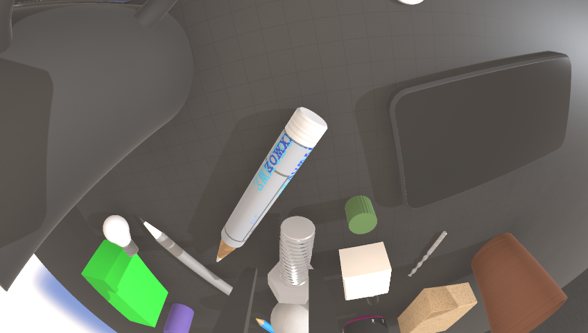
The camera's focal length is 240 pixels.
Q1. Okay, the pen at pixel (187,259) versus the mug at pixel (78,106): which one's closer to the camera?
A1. the mug

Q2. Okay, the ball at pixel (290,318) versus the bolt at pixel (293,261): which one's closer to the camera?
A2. the bolt

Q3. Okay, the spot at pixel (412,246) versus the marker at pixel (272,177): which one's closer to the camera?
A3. the marker at pixel (272,177)

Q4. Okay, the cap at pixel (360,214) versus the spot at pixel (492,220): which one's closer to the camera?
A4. the cap at pixel (360,214)

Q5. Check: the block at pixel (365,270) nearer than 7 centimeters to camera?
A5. no

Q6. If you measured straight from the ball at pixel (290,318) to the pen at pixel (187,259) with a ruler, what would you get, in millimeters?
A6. roughly 93 millimeters

